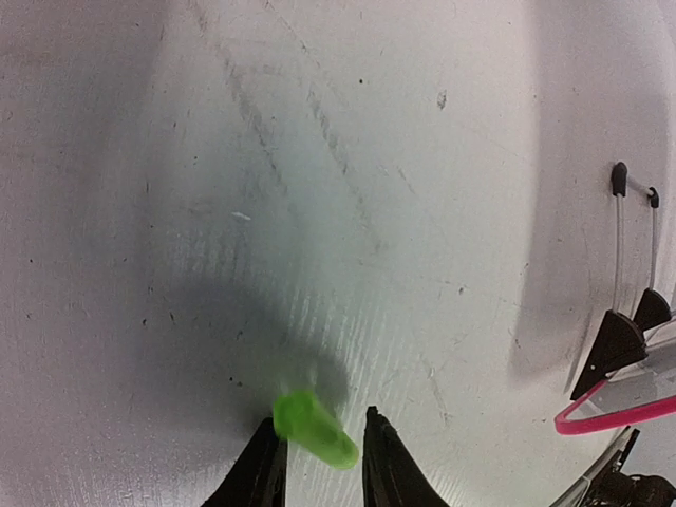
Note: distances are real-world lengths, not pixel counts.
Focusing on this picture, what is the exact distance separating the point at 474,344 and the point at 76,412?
140 mm

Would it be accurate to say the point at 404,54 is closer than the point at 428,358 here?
Yes

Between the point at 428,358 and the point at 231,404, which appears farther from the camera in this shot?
the point at 428,358

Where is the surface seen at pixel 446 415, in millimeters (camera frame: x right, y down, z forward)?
(50, 72, 137)

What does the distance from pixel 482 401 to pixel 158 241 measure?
15.2 cm

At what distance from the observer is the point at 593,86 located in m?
0.160

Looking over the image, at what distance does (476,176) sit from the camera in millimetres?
117

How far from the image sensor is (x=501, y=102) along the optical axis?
0.118m

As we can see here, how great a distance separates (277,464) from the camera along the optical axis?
0.238ft

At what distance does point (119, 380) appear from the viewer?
75 millimetres

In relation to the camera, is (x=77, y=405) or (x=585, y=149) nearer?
(x=77, y=405)

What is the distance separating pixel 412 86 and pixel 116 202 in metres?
0.086

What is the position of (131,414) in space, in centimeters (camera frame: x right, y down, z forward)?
(-5.1, 4.3, 7.7)

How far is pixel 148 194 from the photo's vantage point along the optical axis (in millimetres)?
72

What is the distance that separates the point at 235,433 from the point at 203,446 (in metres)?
0.010

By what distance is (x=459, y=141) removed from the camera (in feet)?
0.363

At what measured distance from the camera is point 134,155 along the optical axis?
6.9 centimetres

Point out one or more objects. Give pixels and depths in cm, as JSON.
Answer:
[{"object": "table", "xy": [317, 158], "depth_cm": 8.9}, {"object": "green cap", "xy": [315, 428], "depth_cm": 9.4}]
